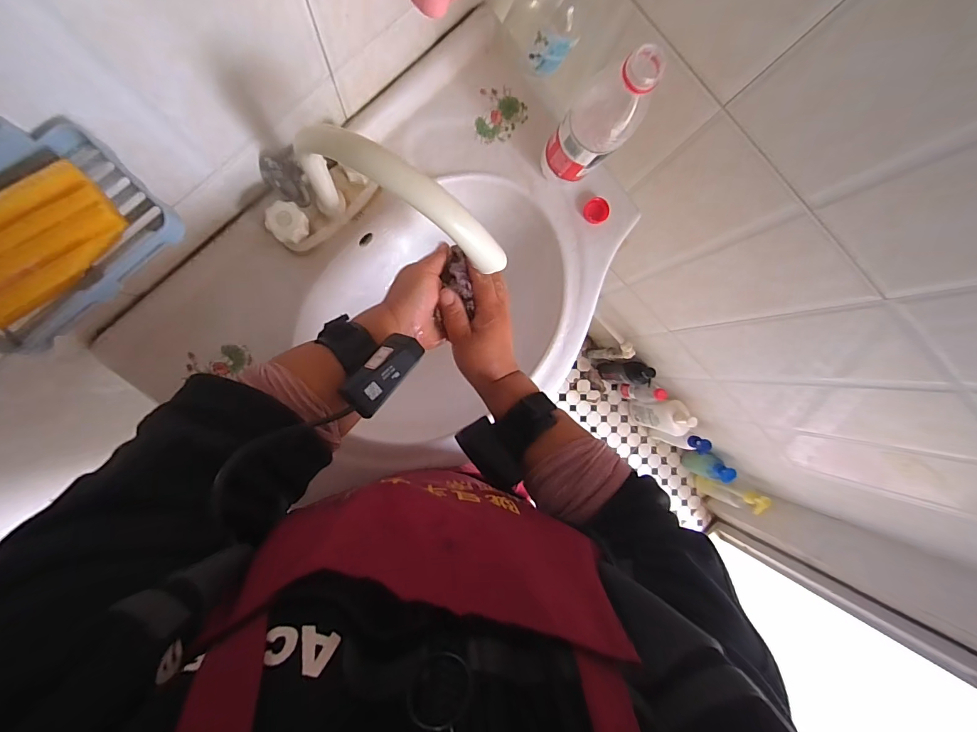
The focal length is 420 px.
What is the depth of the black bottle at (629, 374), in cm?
125.8
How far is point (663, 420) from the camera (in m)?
1.213
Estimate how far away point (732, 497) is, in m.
1.253
